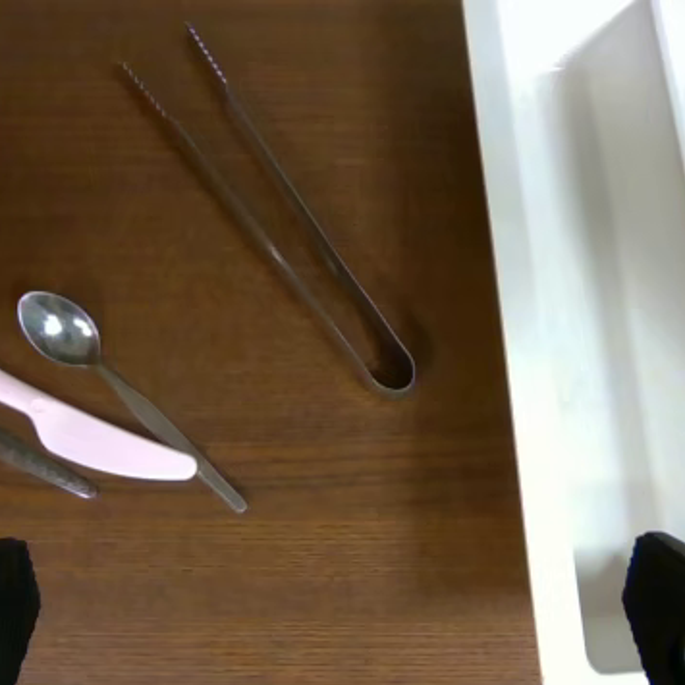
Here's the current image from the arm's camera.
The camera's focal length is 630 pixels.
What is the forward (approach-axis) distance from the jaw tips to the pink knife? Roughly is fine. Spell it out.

One hundred eighty millimetres.

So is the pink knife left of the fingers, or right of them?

Left.

